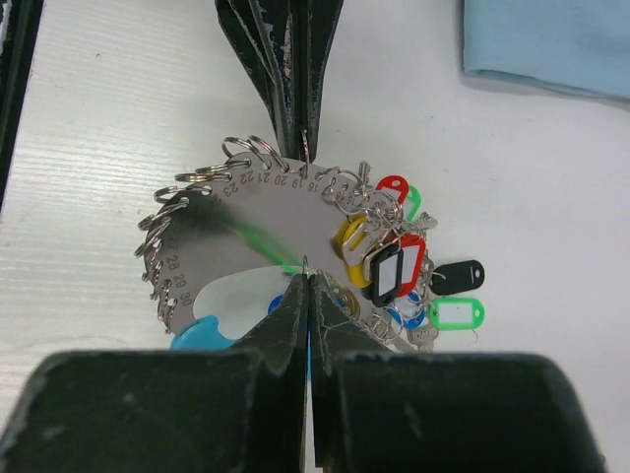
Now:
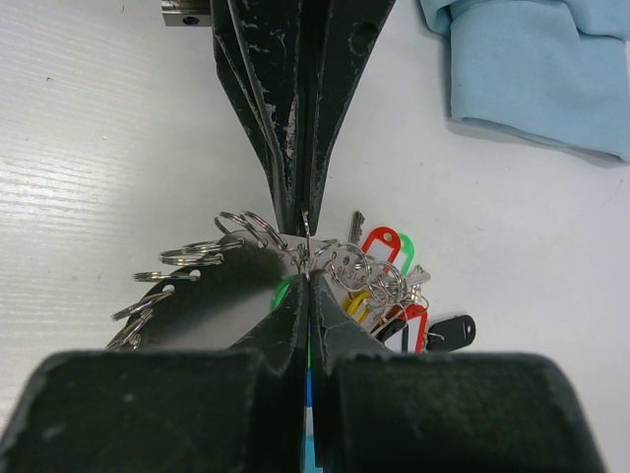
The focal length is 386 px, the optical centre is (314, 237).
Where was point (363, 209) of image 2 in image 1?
[370, 160]
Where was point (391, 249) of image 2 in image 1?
[398, 193]
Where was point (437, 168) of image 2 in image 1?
[449, 122]
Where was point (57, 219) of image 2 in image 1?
[106, 166]
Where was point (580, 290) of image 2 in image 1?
[611, 244]
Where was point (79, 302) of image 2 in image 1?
[123, 231]
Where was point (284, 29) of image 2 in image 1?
moved
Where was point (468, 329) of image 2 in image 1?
[476, 274]
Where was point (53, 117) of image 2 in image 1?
[101, 86]
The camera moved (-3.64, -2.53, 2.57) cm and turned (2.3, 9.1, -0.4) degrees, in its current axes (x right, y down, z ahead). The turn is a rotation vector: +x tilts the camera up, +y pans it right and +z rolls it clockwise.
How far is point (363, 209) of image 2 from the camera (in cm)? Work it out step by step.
In image 1: (370, 160)
Lens distortion: small
With the camera's turn undone = (370, 160) rotated by (-2.3, -9.1, 0.4) degrees = (309, 177)
Shift in x = 309 - 363 = -54 px
Pixels from centre = 309 - 314 = -5 px
Depth = (focal length * move right - pixels from centre * move ahead) / shift = (386 * (-3.64) - (-5) * 2.57) / (-54) = (-1405.04 - (-12.85)) / (-54) = -1392.19 / (-54) = 25.8 cm
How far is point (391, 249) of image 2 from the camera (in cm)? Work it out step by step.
In image 1: (398, 193)
Lens distortion: small
With the camera's turn undone = (398, 193) rotated by (-2.3, -9.1, 0.4) degrees = (335, 210)
Shift in x = 335 - 391 = -56 px
Pixels from centre = 335 - 314 = 21 px
Depth = (focal length * move right - pixels from centre * move ahead) / shift = (386 * (-3.64) - 21 * 2.57) / (-56) = (-1405.04 - 53.97) / (-56) = -1459.01 / (-56) = 26.1 cm
